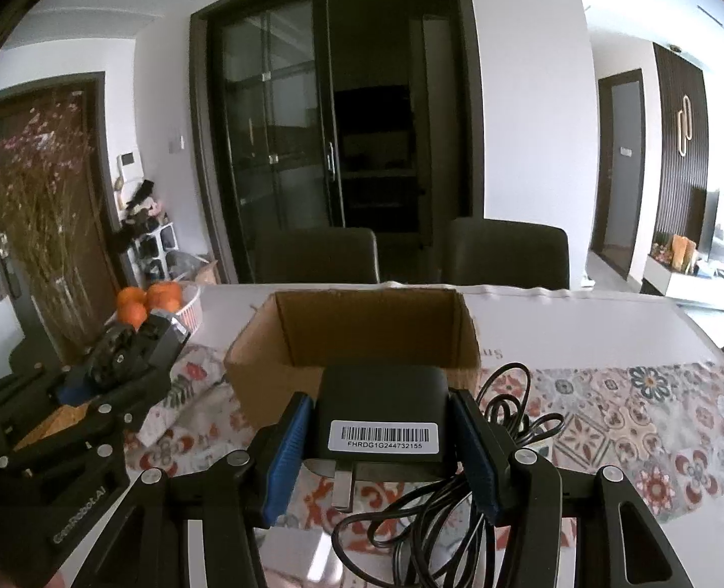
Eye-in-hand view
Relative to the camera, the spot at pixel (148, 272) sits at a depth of 173.2 centimetres.
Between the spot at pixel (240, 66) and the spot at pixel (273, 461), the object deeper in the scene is the spot at pixel (240, 66).
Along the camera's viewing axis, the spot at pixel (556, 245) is 76.0 centimetres out.
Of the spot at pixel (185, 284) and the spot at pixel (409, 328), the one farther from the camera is the spot at pixel (185, 284).
